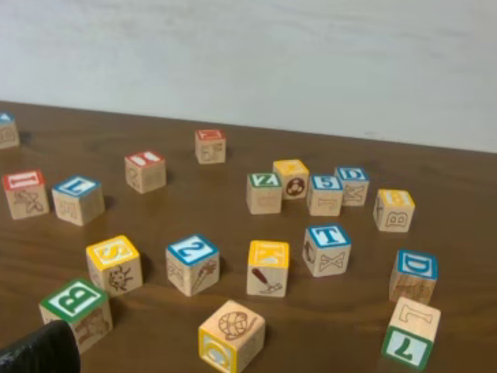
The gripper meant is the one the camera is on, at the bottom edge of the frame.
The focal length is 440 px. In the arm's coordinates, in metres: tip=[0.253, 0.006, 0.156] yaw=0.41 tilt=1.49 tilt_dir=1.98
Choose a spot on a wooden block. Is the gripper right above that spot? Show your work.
Wooden block: pixel (234, 328)
Where the gripper would land: below the image
Offset right in the image ≈ -0.029 m
Offset up in the image ≈ 0.132 m
Image right, in the arm's axes = (cos(yaw), sin(yaw)) = (cos(0.41), sin(0.41)) = (0.917, 0.399)
Image up, in the arm's axes = (-sin(yaw), cos(yaw)) = (-0.399, 0.917)
Move = offset right * image right + offset up * image up = -0.029 * (0.917, 0.399) + 0.132 * (-0.399, 0.917) = (-0.079, 0.109) m
Goal = tip + move = (0.253, 0.006) + (-0.079, 0.109) = (0.174, 0.115) m
Distance to move = sqrt((-0.079)^2 + 0.109^2) = 0.135 m
Lined up (within 0.02 m)? 0.135 >= 0.02, so no
